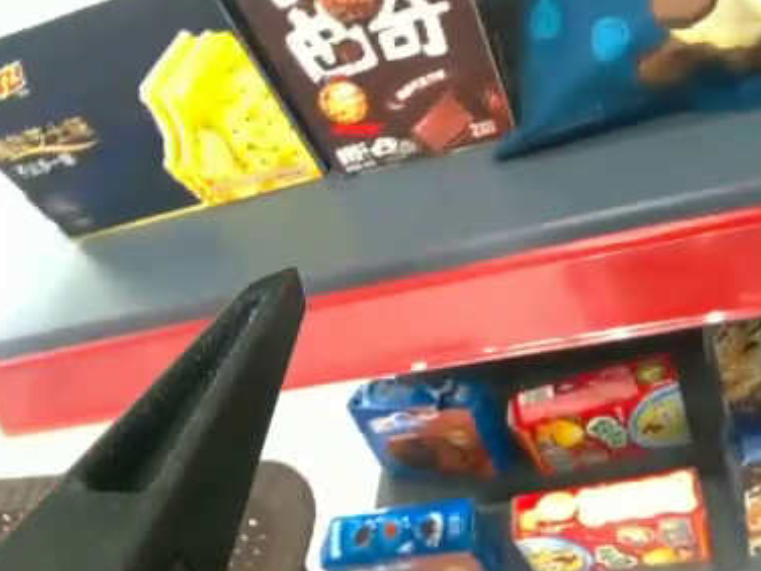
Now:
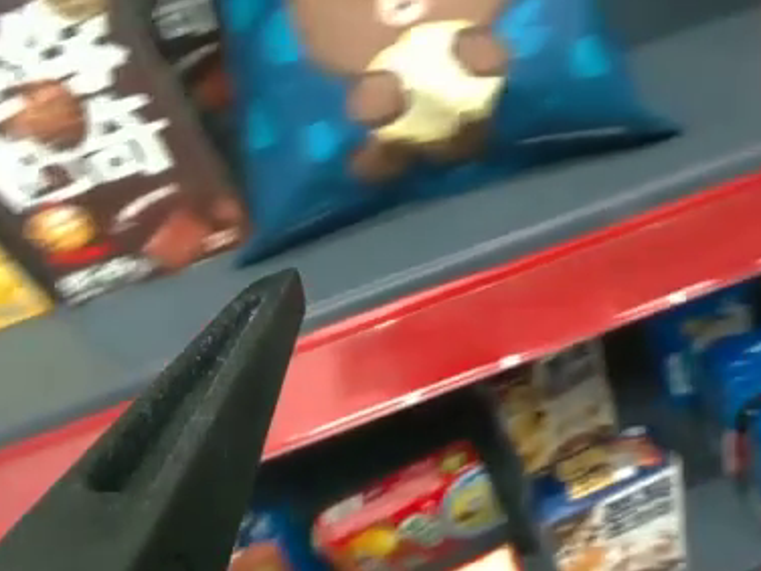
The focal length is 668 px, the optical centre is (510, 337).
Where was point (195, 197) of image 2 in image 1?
[464, 85]
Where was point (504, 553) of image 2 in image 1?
[688, 476]
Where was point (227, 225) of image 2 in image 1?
[489, 117]
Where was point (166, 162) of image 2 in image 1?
[445, 47]
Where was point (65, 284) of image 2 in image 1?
[342, 154]
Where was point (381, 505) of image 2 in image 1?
[572, 400]
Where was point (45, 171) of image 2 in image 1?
[339, 45]
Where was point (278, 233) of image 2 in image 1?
[542, 132]
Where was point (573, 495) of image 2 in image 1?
out of view
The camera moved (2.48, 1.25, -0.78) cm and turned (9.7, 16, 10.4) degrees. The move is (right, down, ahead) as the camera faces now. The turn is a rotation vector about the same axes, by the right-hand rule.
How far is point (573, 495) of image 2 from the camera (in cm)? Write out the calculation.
Same point in image 1: out of view, so can't triangulate
Depth ≈ 48.4 cm
